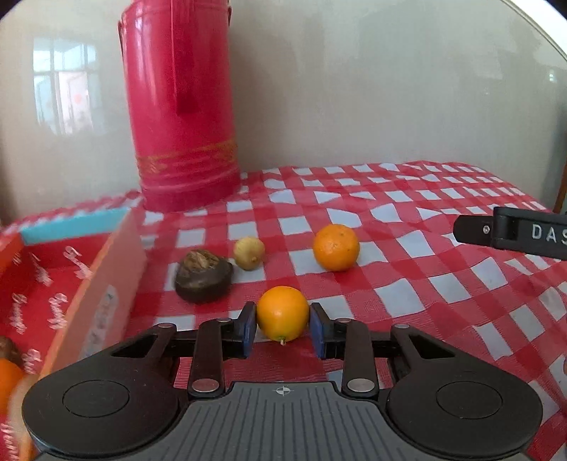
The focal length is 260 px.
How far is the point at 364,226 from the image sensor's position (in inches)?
10.74

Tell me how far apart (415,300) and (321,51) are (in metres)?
0.420

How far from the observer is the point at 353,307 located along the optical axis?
0.182m

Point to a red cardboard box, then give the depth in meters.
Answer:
(89,284), 0.123 meters

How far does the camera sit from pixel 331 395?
0.057 m

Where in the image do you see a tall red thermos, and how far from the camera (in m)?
(181, 106), 0.246 m

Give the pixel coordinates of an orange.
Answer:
(9, 381)

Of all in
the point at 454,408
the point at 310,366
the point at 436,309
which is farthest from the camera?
the point at 436,309

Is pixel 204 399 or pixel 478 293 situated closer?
pixel 204 399

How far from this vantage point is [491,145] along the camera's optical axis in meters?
0.507

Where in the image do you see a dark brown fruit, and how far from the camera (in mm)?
[203,281], 182 mm

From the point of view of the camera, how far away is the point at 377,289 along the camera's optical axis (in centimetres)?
19.6

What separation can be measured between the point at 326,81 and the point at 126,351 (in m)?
0.473

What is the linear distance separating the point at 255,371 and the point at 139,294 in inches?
4.79

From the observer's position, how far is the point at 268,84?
0.386 m

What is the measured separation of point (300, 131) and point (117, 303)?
1.312ft

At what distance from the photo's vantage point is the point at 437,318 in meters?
0.165

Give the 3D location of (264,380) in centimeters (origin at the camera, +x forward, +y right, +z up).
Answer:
(13.6, -1.1, -7.7)

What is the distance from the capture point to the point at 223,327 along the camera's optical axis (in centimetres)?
10.2

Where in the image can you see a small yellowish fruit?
(249, 253)

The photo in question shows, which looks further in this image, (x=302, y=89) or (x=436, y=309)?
(x=302, y=89)

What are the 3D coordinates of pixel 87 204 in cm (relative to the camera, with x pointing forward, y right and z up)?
(37.1, -34.6, 7.2)
